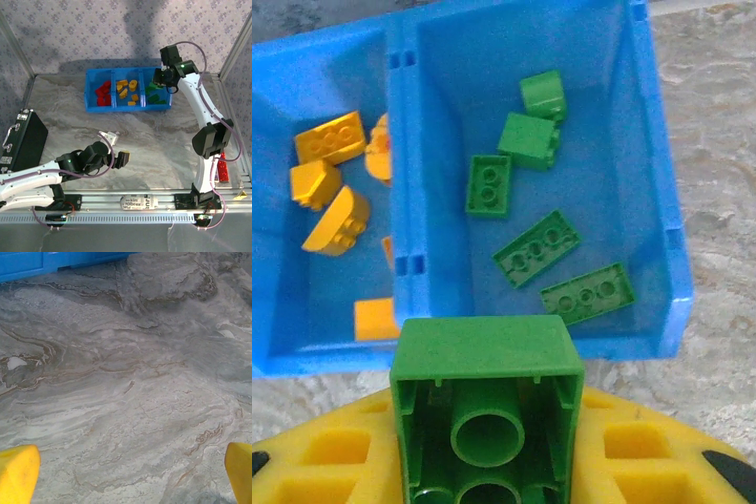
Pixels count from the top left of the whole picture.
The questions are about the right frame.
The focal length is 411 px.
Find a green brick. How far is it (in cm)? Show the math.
Pixel: (487, 404)
Edges: (394, 409), (579, 409)
Apparent size = 579 - 394 = 185 px
True size ~ 3.1 cm
Distance = focal length * true size / apparent size = 411 * 3.1 / 185 = 6.9 cm
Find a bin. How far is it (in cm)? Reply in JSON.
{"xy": [660, 198], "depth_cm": 21.8}
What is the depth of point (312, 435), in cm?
6.9
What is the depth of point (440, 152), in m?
0.292
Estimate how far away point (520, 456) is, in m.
0.085
